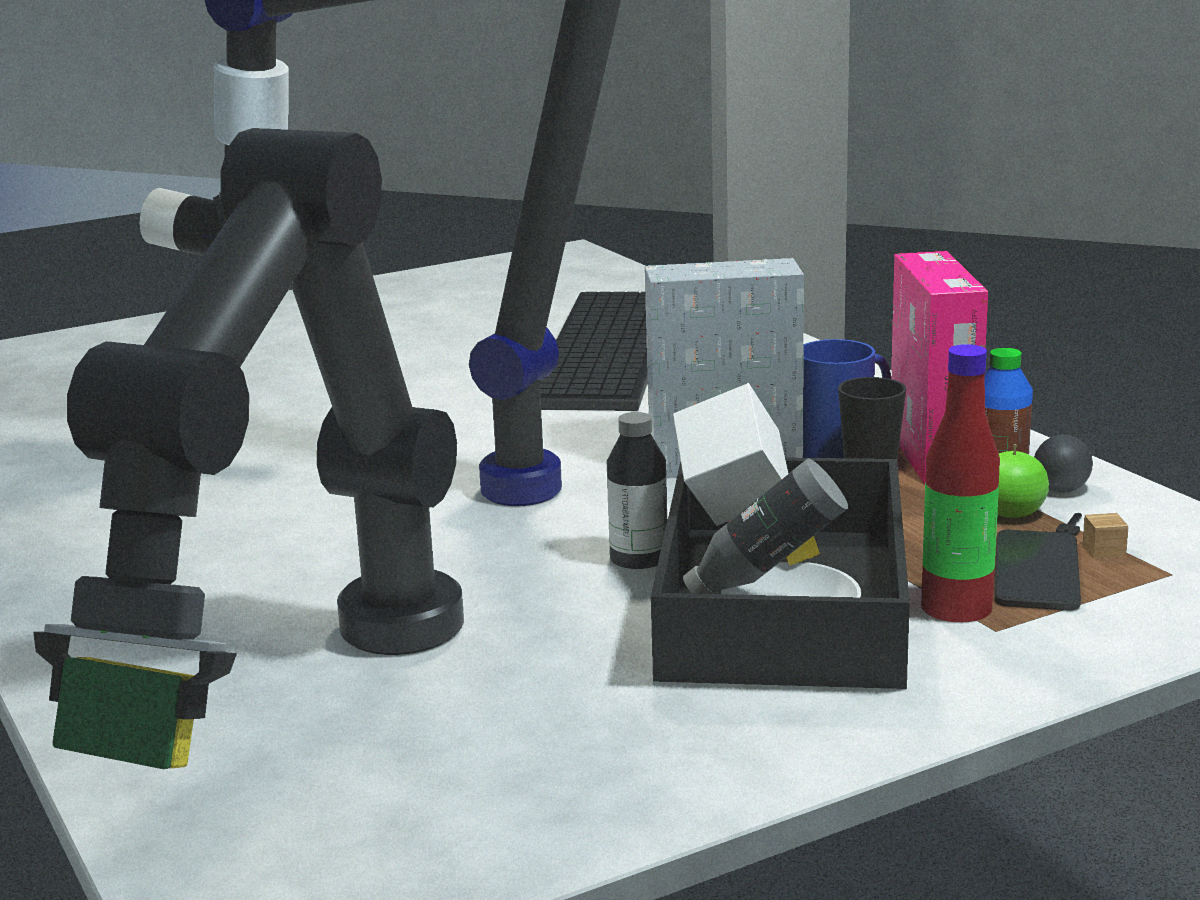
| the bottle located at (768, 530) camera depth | 144 cm |
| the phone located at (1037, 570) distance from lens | 155 cm |
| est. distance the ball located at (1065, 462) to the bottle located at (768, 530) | 41 cm |
